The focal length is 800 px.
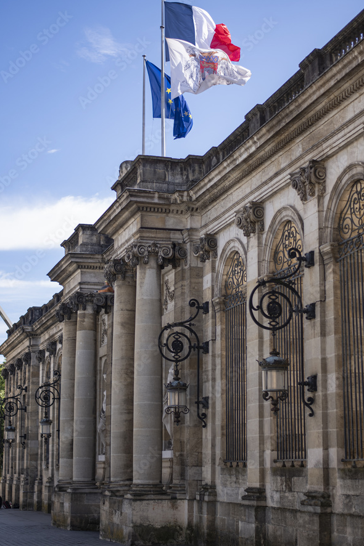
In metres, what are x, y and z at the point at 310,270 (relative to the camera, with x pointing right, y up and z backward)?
(2.78, 0.05, -17.37)

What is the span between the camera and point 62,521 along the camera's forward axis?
30.5 m

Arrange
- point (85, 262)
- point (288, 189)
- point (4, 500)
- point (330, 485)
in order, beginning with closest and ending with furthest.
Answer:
point (330, 485)
point (288, 189)
point (85, 262)
point (4, 500)

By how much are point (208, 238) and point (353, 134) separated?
26.1 feet

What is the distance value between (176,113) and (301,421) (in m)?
13.1

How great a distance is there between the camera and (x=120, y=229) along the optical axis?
2590 cm

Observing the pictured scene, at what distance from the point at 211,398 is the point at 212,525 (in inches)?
135

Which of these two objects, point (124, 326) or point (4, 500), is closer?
point (124, 326)

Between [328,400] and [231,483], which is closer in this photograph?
[328,400]

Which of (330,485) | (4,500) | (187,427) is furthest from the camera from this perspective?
(4,500)

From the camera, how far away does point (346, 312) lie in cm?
1636

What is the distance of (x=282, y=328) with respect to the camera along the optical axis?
18702mm

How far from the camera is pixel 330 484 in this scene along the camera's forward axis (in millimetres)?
15873

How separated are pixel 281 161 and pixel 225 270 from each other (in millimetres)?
4479

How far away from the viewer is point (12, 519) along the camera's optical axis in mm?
36897

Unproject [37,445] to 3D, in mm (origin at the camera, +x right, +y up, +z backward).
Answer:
(-8760, -10441, -48179)

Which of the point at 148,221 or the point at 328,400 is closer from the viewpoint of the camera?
the point at 328,400

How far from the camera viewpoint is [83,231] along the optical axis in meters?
32.3

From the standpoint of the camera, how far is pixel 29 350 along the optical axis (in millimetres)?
49995

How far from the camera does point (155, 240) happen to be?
24.0 metres

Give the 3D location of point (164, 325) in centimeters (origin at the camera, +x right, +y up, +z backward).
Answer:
(-56, -166, -2534)

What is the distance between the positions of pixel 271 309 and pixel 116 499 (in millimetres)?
9237

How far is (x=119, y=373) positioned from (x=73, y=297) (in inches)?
292
